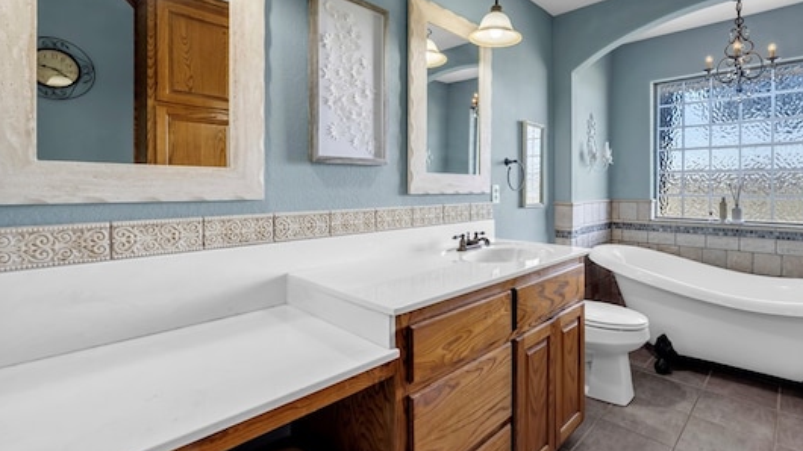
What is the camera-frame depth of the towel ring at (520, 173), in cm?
259.7
